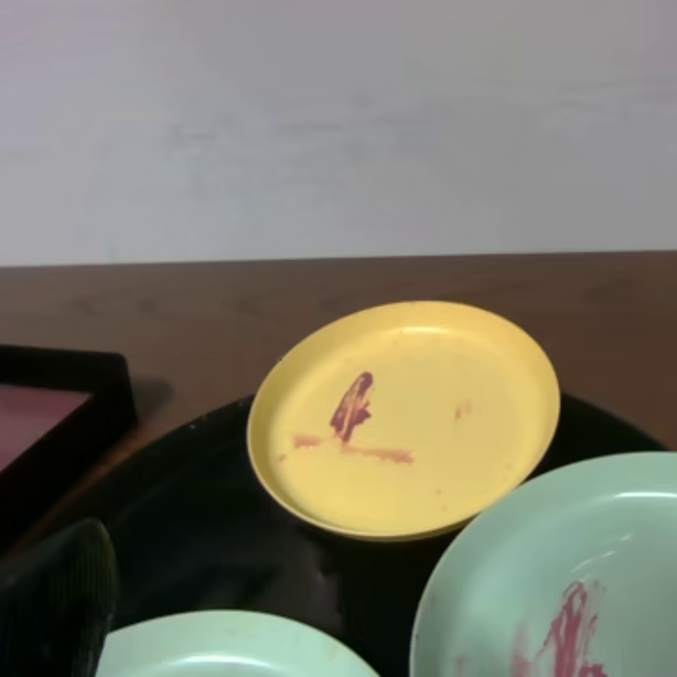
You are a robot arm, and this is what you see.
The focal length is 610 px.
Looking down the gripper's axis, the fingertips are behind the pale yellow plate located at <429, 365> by 285mm.
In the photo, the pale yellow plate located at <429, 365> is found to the right of the gripper.
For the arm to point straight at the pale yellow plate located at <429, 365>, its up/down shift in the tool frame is 113mm down.
